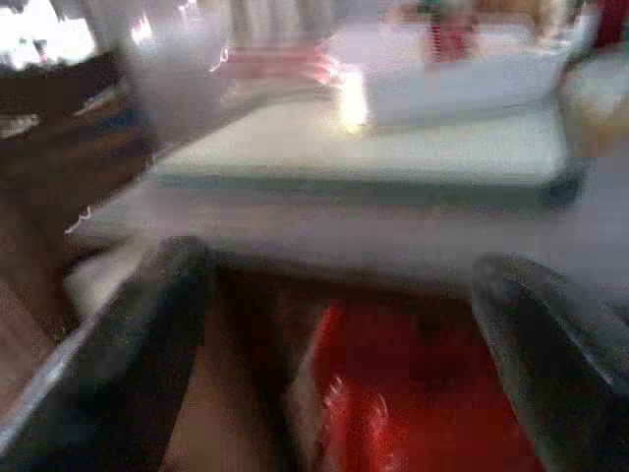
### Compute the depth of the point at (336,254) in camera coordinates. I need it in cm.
~24.3 centimetres.

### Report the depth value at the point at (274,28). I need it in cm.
~85.6 centimetres.

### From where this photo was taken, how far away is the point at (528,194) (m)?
~0.245 metres.

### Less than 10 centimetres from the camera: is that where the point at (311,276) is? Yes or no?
No.

